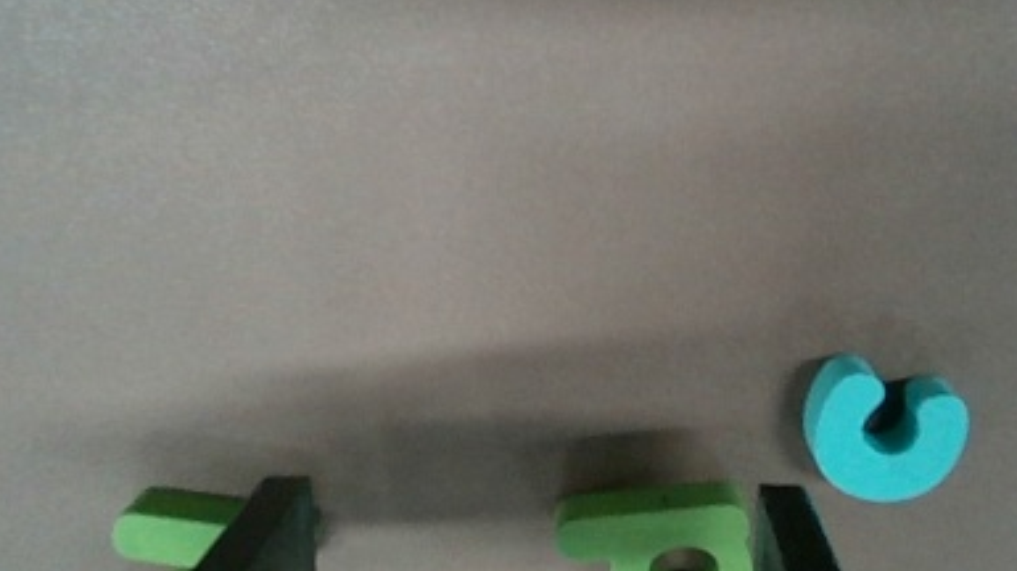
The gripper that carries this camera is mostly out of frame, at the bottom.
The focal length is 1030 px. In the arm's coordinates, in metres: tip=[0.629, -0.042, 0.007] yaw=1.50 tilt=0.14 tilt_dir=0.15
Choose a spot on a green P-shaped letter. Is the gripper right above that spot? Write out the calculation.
Green P-shaped letter: pixel (666, 551)
Spot straight below the gripper: (535, 515)
Gap right in the picture: about 0.023 m
Gap up in the picture: about -0.007 m
Picture right, in the arm's axes = (cos(yaw), sin(yaw)) = (cos(1.50), sin(1.50)) = (0.071, 0.997)
Picture up, in the arm's axes = (-sin(yaw), cos(yaw)) = (-0.997, 0.071)
Move = gap right * picture right + gap up * picture up = 0.023 * (0.071, 0.997) + (-0.007) * (-0.997, 0.071) = (0.009, 0.022) m
New position = tip + move = (0.629, -0.042) + (0.009, 0.022) = (0.638, -0.020) m
Distance to move = sqrt(0.009^2 + 0.022^2) = 0.024 m
Lined up (within 0.02 m)? 0.024 >= 0.02, so no
